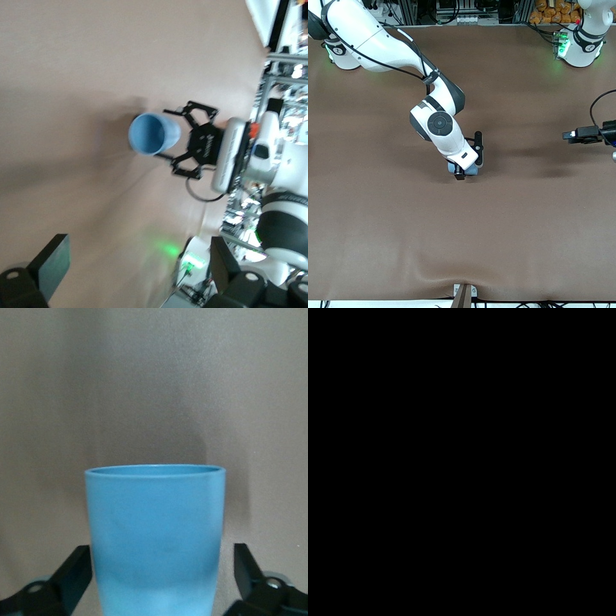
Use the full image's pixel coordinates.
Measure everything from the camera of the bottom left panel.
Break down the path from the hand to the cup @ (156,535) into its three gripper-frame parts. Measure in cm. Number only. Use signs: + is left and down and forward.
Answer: (0.1, -3.0, -4.2)
